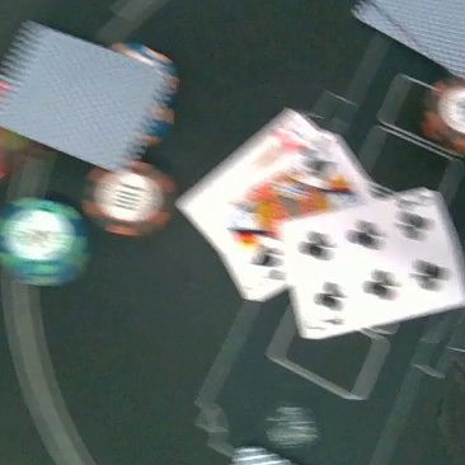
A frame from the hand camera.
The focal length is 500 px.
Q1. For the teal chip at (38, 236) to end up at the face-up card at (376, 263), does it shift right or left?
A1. right

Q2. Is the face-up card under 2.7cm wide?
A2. no

